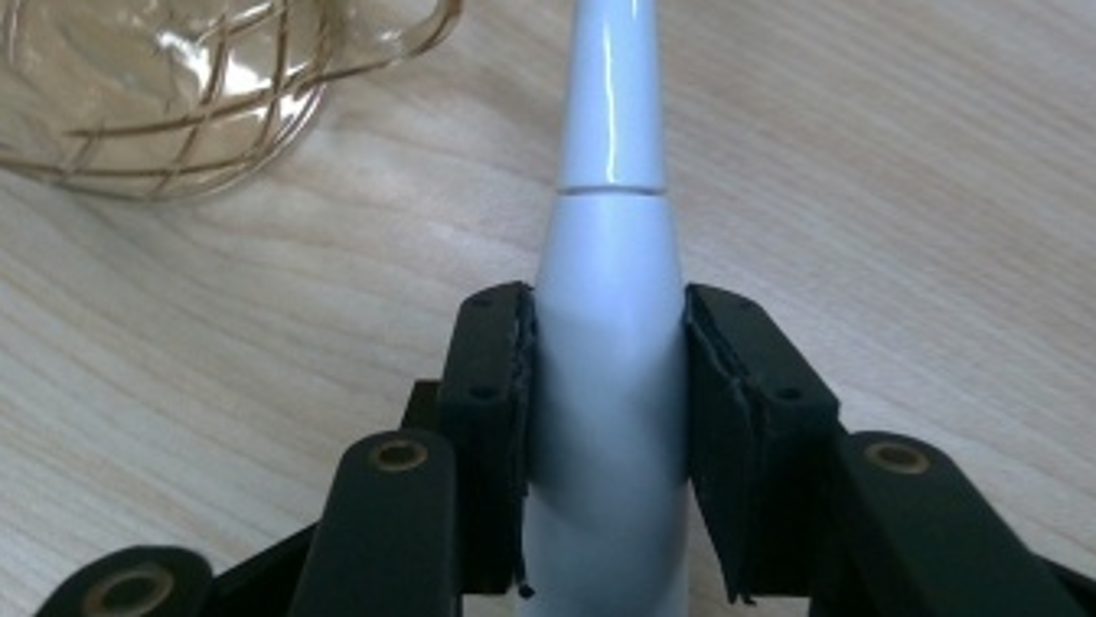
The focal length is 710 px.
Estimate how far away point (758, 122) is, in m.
0.136
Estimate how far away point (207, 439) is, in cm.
13.2
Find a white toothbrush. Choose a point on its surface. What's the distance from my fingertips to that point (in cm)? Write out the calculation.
Where the fingertips would meet: pixel (599, 338), depth: about 11.2 cm
White toothbrush: pixel (608, 217), depth: about 9.1 cm
Ahead = object depth - fingertip depth = 9.1 - 11.2 = -2.1 cm
Right of the fingertips: about -0.1 cm
Down from the fingertips: about -1.7 cm
Distance = sqrt(ahead^2 + right^2 + down^2) = sqrt((-2.1)^2 + (-0.1)^2 + (-1.7)^2) = 2.7 cm
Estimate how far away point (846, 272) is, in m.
0.133
